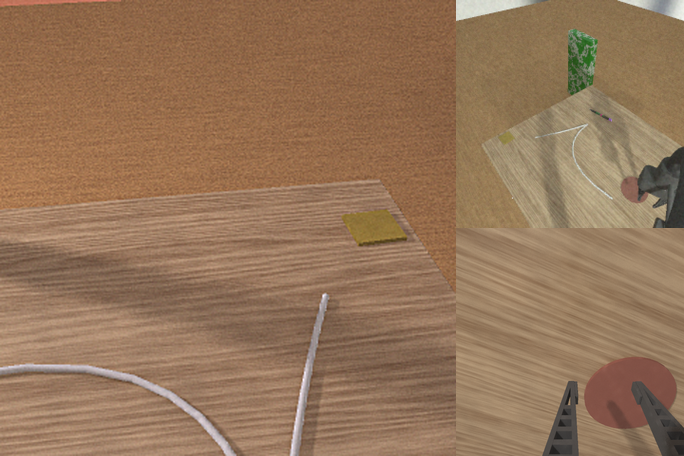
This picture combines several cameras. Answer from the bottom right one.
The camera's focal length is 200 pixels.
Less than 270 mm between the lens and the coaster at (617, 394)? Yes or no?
Yes.
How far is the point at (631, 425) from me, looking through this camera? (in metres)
0.240
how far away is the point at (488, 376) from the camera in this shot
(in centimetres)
20.9
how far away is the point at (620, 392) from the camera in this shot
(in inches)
8.5
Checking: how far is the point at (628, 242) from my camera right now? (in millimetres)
154
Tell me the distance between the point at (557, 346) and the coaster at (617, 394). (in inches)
3.4
